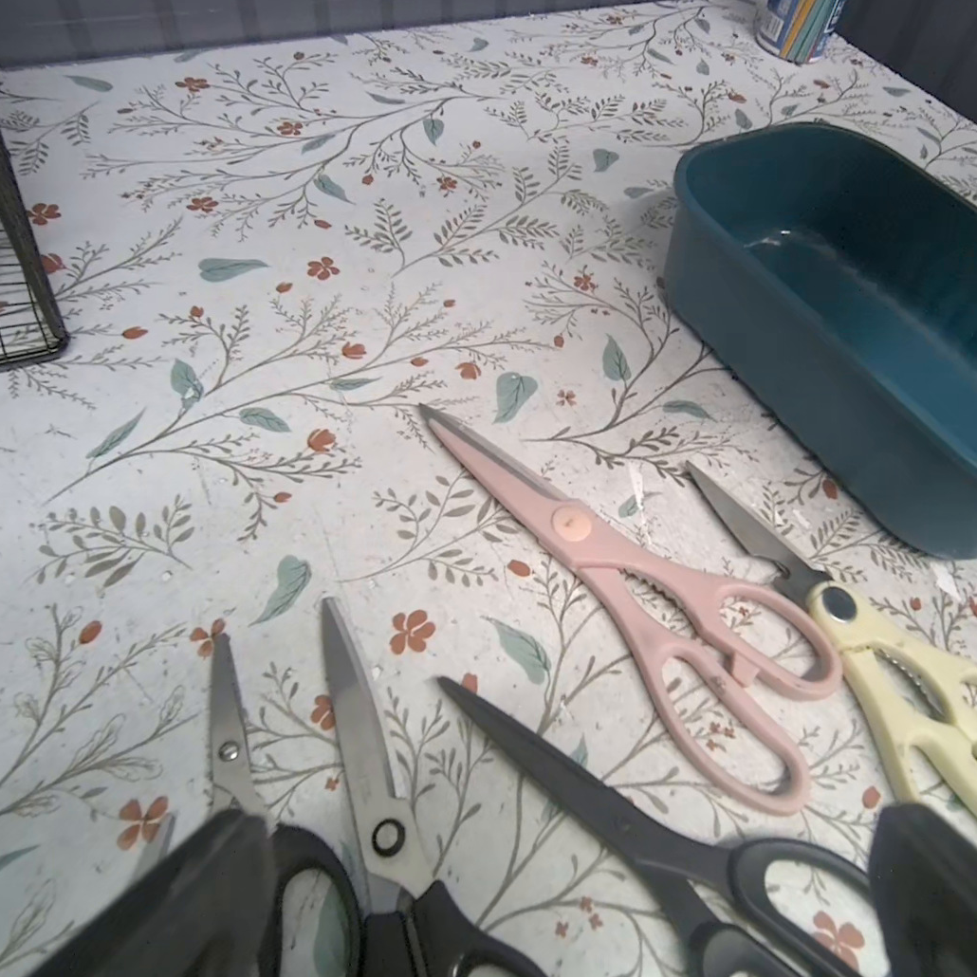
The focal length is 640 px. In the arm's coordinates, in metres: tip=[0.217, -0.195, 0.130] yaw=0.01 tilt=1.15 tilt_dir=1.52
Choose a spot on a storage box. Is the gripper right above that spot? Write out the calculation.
Storage box: at (817, 380)
Where the gripper would land: (508, 927)
Error right in the image ≈ 0.122 m
Error up in the image ≈ 0.186 m
Image right, in the arm's axes = (cos(yaw), sin(yaw)) = (cos(0.01), sin(0.01)) = (1.000, 0.010)
Image up, in the arm's axes = (-sin(yaw), cos(yaw)) = (-0.010, 1.000)
Move = error right * image right + error up * image up = 0.122 * (1.000, 0.010) + 0.186 * (-0.010, 1.000) = (0.120, 0.187) m
Goal = tip + move = (0.217, -0.195) + (0.120, 0.187) = (0.337, -0.008) m
Length of the move = sqrt(0.120^2 + 0.187^2) = 0.222 m
Lined up (within 0.02 m)? 0.222 >= 0.02, so no
